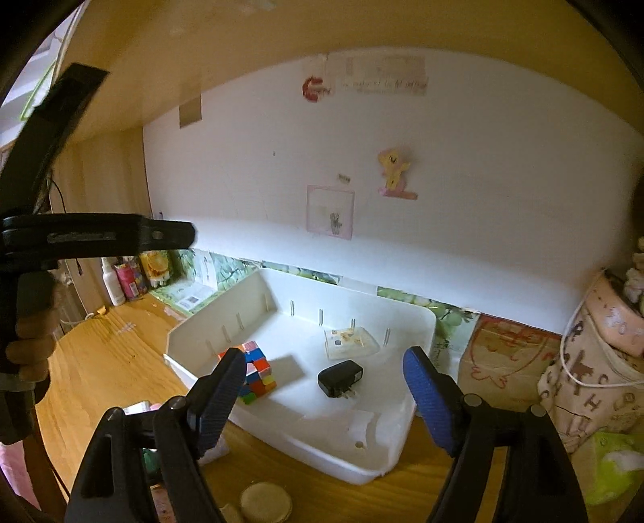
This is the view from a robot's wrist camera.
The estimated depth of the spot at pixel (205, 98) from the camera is 0.327 meters.
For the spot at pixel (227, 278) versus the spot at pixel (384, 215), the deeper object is the spot at pixel (227, 278).
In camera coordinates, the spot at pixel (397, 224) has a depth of 0.303 meters.
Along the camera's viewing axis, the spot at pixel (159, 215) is 0.546 meters out.
